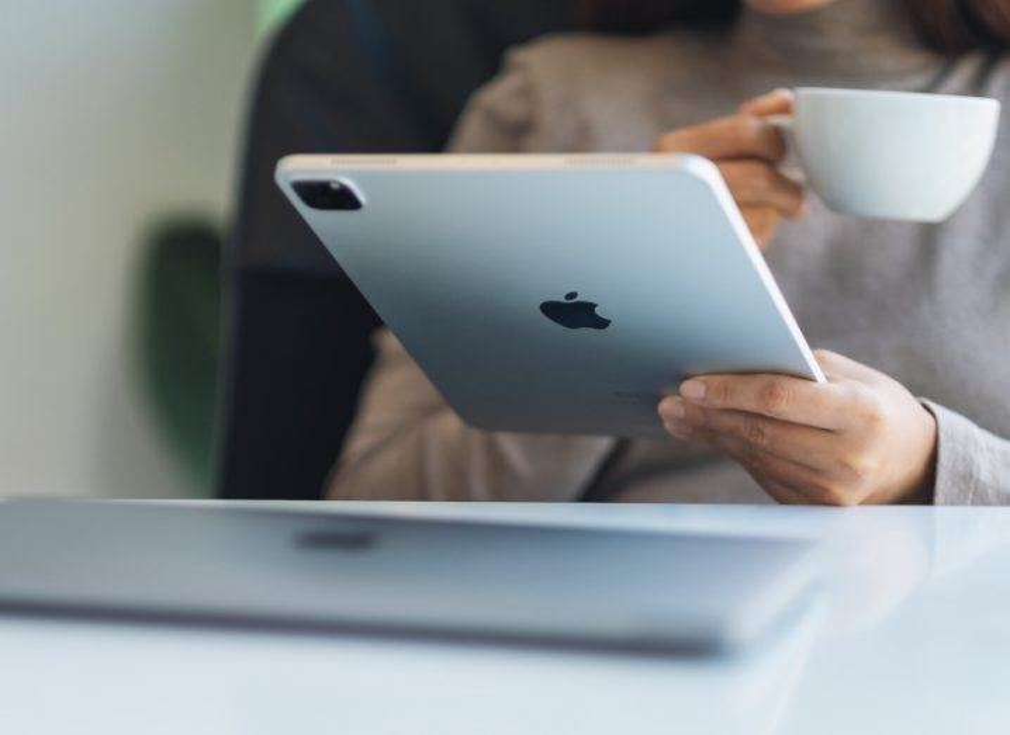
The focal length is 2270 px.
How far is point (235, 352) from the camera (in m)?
1.46
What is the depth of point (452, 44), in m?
1.52
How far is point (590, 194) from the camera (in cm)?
88.7
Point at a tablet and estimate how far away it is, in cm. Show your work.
Pixel: (552, 281)
Edges: (282, 189), (809, 349)
Apparent span = √((809 - 282)² + (349 - 189)²) = 551 px
Actual span ≈ 23.5 cm
Distance from the camera = focal length × actual span / apparent span = 2270 × 23.5 / 551 = 96.8 cm
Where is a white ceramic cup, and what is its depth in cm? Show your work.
Pixel: (892, 149)
Edges: (791, 144), (991, 155)
Apparent span = √((991 - 791)² + (155 - 144)²) = 200 px
Actual span ≈ 9.7 cm
Distance from the camera = focal length × actual span / apparent span = 2270 × 9.7 / 200 = 110.1 cm
